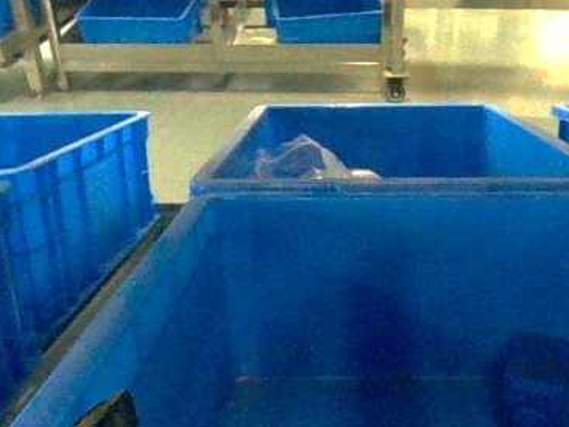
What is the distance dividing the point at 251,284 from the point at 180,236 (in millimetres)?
115

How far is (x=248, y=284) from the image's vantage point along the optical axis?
0.492 m

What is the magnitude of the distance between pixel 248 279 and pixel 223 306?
0.028 m

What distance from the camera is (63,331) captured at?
2.080 feet

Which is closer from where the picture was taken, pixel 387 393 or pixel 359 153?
pixel 387 393

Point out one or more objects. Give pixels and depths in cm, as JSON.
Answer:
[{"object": "blue bin", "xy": [103, 356], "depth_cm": 25.0}]

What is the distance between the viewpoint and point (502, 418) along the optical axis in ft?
1.437

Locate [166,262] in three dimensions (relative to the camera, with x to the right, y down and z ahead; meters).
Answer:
(-0.064, 0.027, 0.348)

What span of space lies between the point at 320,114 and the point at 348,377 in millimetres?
510

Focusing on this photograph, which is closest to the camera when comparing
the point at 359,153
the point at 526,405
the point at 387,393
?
the point at 526,405

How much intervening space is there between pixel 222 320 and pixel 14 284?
18.2 centimetres

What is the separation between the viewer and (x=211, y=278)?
45.1cm

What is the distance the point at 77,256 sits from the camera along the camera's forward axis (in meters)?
0.687

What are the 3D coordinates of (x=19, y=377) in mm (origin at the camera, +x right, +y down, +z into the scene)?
(-218, 137, 530)

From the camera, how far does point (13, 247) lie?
559mm

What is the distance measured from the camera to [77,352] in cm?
25.2

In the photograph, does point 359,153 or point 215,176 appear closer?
point 215,176

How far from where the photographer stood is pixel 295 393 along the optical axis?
1.601 feet
